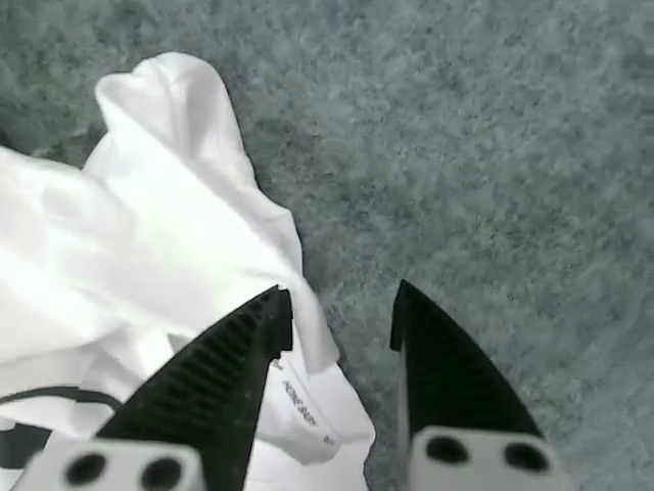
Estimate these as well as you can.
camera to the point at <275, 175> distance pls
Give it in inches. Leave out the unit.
6.4
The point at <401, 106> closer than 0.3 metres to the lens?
yes
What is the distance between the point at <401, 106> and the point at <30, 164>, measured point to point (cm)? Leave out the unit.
12.3
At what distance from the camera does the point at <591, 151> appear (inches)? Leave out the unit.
6.4
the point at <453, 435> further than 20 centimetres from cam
no
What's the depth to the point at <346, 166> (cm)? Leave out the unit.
16.2
